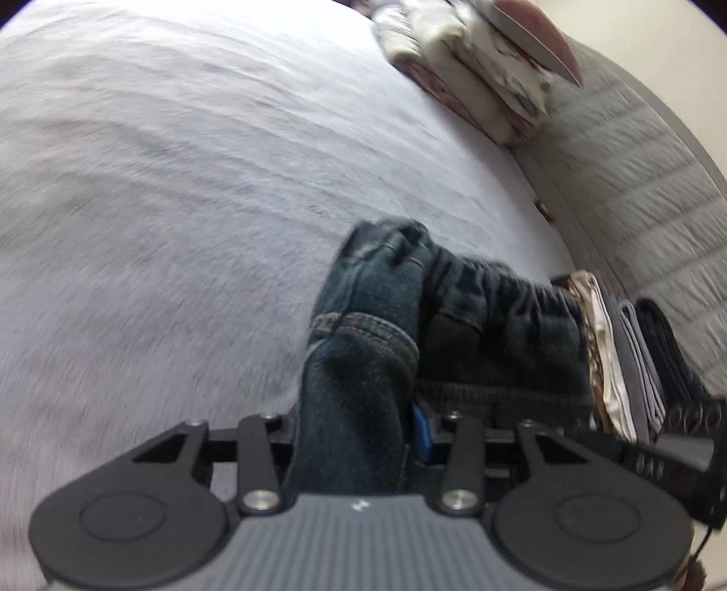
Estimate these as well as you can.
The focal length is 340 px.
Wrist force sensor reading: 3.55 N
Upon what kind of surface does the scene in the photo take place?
A bed with a pale sheet
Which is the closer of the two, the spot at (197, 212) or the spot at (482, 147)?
the spot at (197, 212)
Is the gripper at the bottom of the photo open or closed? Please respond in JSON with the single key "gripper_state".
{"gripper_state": "open"}
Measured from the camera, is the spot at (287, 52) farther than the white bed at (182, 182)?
yes
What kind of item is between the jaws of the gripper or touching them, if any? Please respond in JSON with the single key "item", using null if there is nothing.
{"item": "dark blue denim garment"}
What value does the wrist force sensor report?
3.55 N
